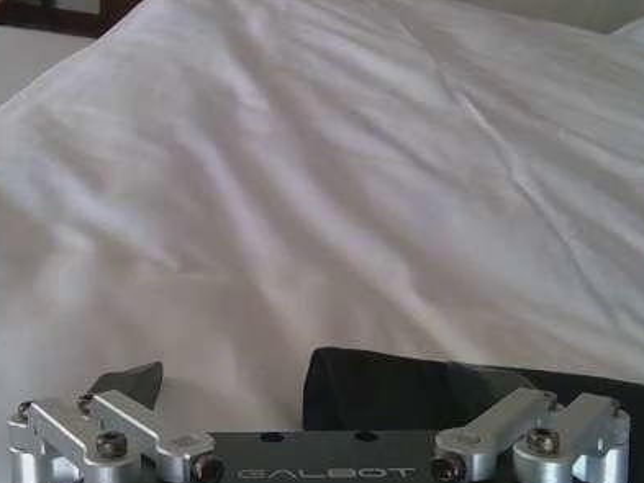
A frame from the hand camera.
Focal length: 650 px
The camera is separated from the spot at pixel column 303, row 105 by 53.9 cm.
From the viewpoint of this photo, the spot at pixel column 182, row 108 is 46.1 cm away.
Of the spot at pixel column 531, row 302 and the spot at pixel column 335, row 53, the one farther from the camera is the spot at pixel column 335, row 53.
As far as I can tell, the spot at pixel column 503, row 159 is 49.2 cm from the camera.
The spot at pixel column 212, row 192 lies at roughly 36.1 cm from the camera.
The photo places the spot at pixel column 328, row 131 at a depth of 49.1 cm.
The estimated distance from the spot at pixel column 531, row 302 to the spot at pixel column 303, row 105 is 28.2 cm.
